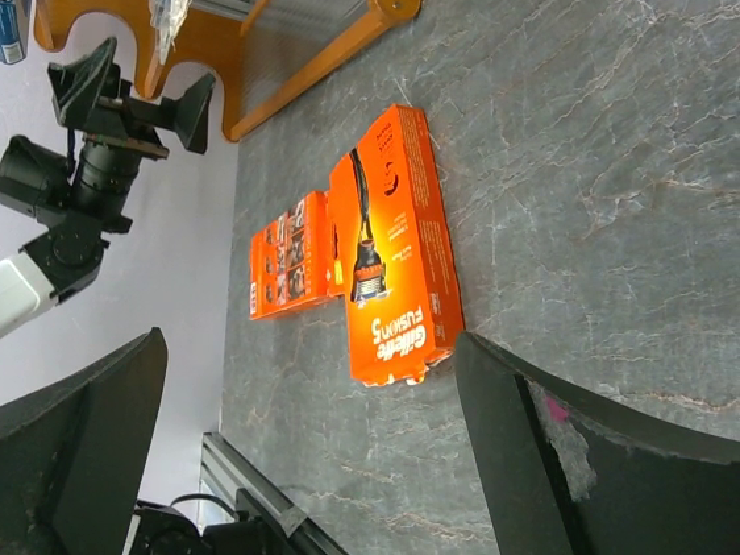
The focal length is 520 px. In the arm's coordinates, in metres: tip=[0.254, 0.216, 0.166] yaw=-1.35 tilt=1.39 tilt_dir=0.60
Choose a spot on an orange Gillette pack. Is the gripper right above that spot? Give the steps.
Orange Gillette pack: at (393, 273)
Spot straight below the gripper: (642, 363)
Error right in the image ≈ -0.139 m
Error up in the image ≈ 0.073 m
Image right, in the arm's axes = (cos(yaw), sin(yaw)) = (cos(-1.35), sin(-1.35)) = (0.219, -0.976)
Image up, in the arm's axes = (-sin(yaw), cos(yaw)) = (0.976, 0.219)
Move = error right × image right + error up × image up = -0.139 × (0.219, -0.976) + 0.073 × (0.976, 0.219) = (0.041, 0.152) m
New position = tip + move = (0.254, 0.216) + (0.041, 0.152) = (0.295, 0.368) m
Distance to move = √(0.041² + 0.152²) = 0.157 m
Lined up (within 0.02 m)? 0.157 ≥ 0.02, so no
